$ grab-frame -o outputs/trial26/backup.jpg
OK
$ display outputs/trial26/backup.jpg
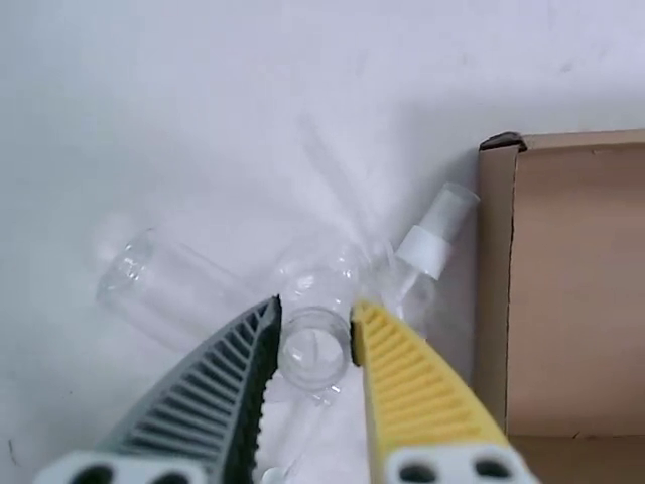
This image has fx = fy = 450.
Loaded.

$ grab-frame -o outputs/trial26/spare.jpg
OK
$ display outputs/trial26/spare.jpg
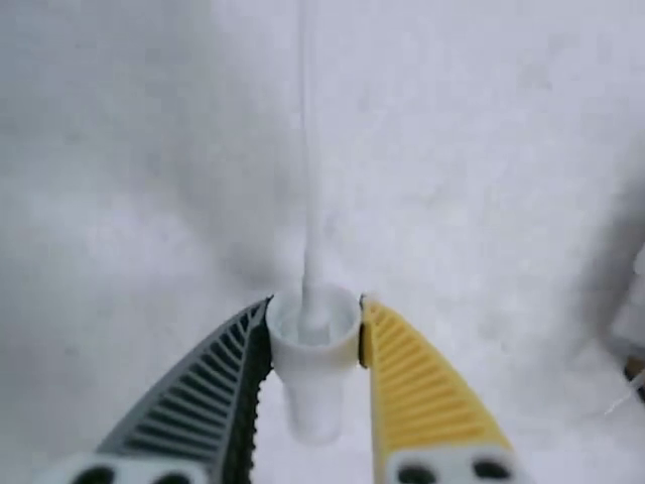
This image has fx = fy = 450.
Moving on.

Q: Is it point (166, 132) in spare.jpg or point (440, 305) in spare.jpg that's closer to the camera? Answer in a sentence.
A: Of point (166, 132) in spare.jpg and point (440, 305) in spare.jpg, the camera is closer to point (166, 132) in spare.jpg.
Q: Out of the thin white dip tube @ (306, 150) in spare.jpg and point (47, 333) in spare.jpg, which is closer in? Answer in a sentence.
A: The thin white dip tube @ (306, 150) in spare.jpg and point (47, 333) in spare.jpg differ in depth, and the closer of them is the thin white dip tube @ (306, 150) in spare.jpg.
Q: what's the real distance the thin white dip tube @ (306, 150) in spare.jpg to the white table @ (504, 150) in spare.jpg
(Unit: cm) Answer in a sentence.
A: The white table @ (504, 150) in spare.jpg lies at a distance from the thin white dip tube @ (306, 150) in spare.jpg of about 5.8 cm.
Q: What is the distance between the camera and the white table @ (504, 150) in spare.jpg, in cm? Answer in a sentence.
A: The camera is separated from the white table @ (504, 150) in spare.jpg by 13.4 cm.
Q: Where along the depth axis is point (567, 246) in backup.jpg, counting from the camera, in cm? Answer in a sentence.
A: The z-distance from the camera to point (567, 246) in backup.jpg is 21.5 cm.
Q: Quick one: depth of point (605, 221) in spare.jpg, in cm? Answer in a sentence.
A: From where the picture was taken, point (605, 221) in spare.jpg is about 14.5 cm away.
